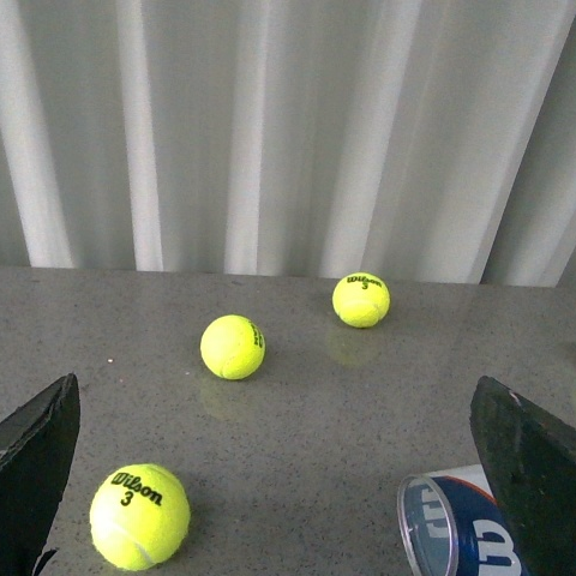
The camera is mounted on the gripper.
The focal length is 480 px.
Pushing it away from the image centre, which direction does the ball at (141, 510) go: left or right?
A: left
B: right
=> A
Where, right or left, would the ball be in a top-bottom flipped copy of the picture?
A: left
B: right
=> A
